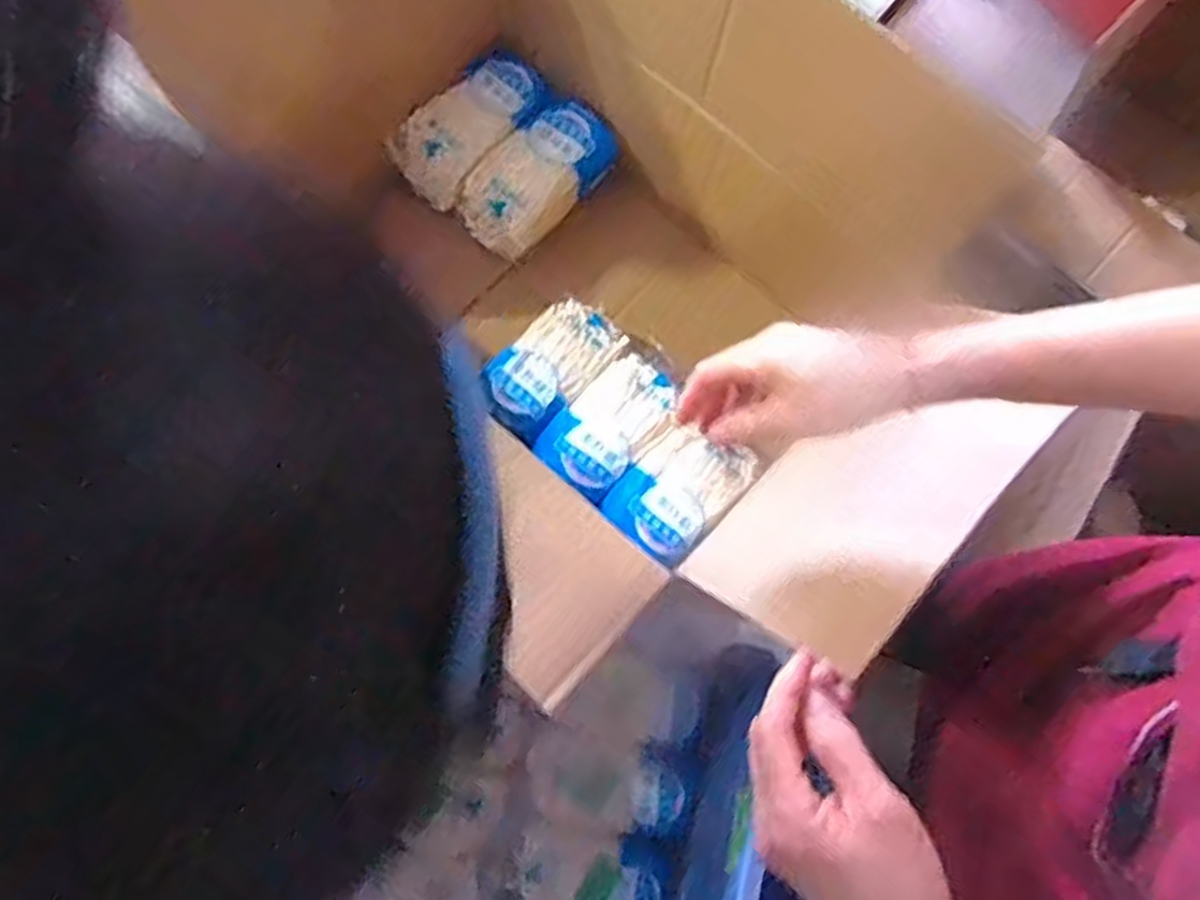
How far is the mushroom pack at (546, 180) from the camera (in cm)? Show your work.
Edge pixels: (471, 237), (597, 114)
Real span: about 17.1 cm
Span in the image = sqrt((597 - 471)^2 + (237 - 114)^2) = 176 px
Focal length: about 850 px
Depth = focal length * real span / span in the image = 850 * 17.1 / 176 = 82.6 cm
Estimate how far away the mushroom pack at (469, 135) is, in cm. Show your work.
Edge pixels: (525, 61), (413, 192)
Real span: about 17.2 cm
Span in the image = sqrt((525 - 413)^2 + (192 - 61)^2) = 172 px
Depth = focal length * real span / span in the image = 850 * 17.2 / 172 = 85.0 cm
